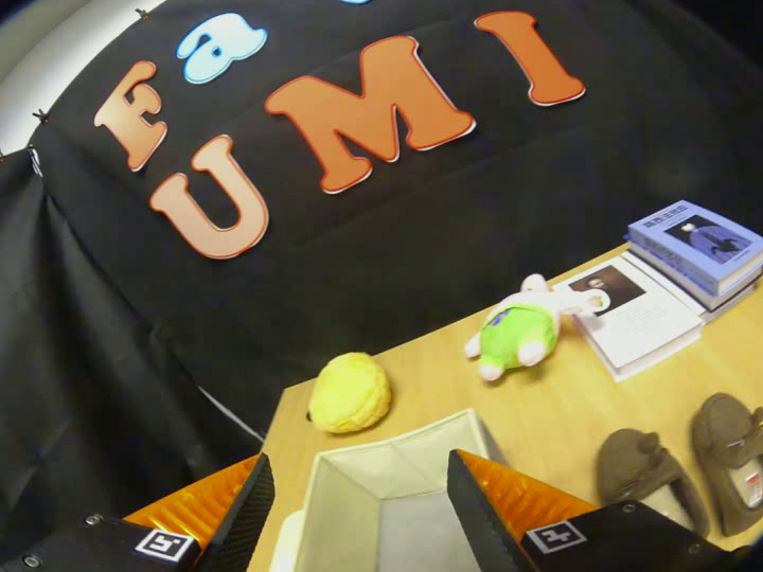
Tell me the width of the yellow ball in the real world. Measure in cm. Return JSON.
=> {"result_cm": 14.2}
Can you tell how far the yellow ball is from the camera? Measure in cm. Return JSON.
=> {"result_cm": 57.9}
Now find how far the brown fuzzy shoe located at (627, 447) is from the yellow ball located at (350, 399). Measure in cm. Return JSON.
=> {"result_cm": 44.1}
